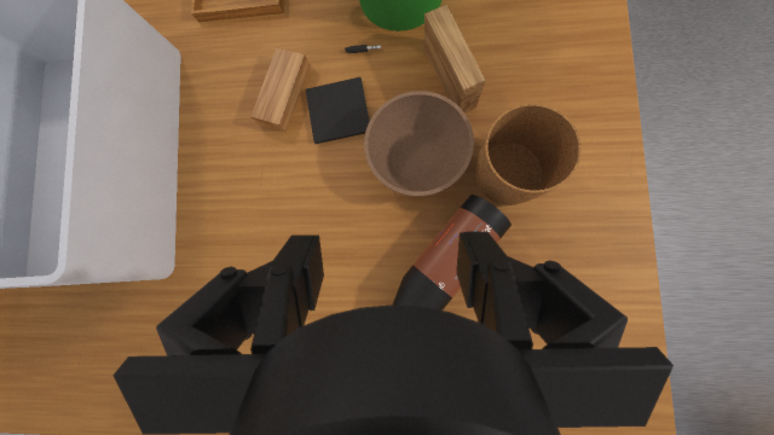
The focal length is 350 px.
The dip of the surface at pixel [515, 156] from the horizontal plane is 0°.
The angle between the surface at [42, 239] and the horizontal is 0°.
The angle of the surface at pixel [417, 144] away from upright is 90°.
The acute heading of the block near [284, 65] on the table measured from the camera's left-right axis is 72°.
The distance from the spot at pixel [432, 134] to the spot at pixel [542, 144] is 97 mm.
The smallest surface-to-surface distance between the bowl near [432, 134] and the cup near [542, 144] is 6 mm.
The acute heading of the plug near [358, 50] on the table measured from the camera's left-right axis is 2°.
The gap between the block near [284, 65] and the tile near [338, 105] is 6 mm.
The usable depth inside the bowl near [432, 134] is 36 mm.
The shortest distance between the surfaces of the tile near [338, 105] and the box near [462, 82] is 68 mm.
